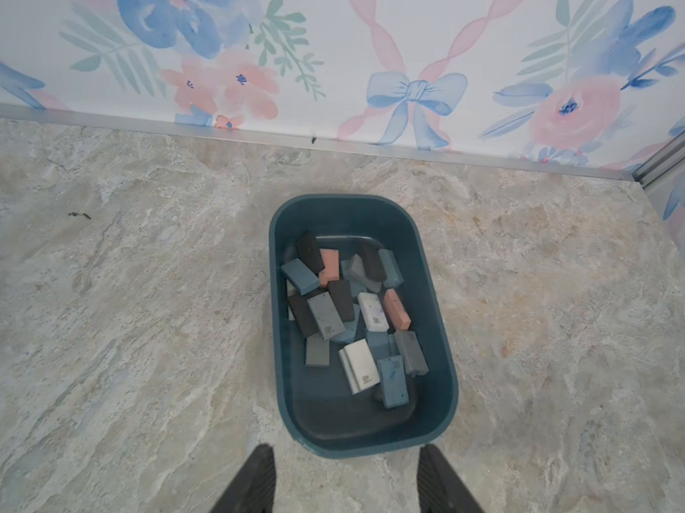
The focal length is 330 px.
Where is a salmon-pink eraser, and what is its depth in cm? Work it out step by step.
Position in the image: (396, 312)
Endpoints: (385, 292), (405, 330)
Apparent size = sqrt((405 - 385)^2 + (330 - 292)^2) = 43 px
Physical size ≈ 4.5 cm
Distance from the camera = focal length * physical size / apparent size = 330 * 4.5 / 43 = 34.5 cm
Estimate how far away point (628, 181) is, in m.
0.610
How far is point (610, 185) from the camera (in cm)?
59.4
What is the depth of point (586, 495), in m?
0.351
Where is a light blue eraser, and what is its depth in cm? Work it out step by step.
Position in the image: (386, 255)
Endpoints: (387, 249), (394, 287)
Apparent size = sqrt((394 - 387)^2 + (287 - 249)^2) = 39 px
Physical size ≈ 4.5 cm
Distance from the camera = focal length * physical size / apparent size = 330 * 4.5 / 39 = 38.1 cm
